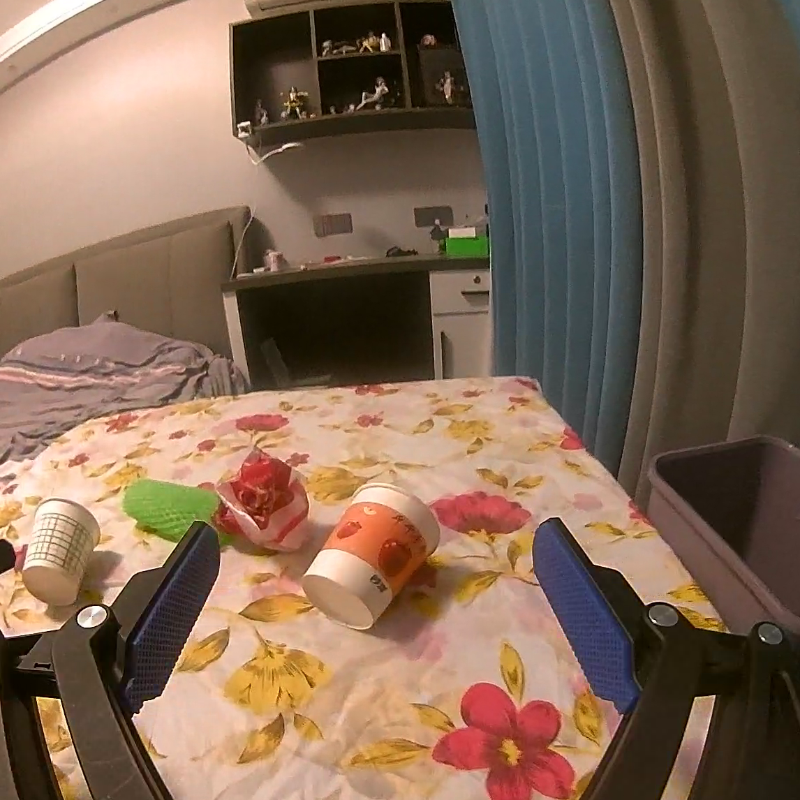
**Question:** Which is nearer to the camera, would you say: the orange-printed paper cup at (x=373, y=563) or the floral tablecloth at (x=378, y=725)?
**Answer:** The floral tablecloth.

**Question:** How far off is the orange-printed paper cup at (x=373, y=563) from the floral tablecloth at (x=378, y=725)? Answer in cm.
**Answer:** Approx. 9.9 cm.

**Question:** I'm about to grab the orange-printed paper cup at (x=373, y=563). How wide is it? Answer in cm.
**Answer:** Approx. 5.8 cm.

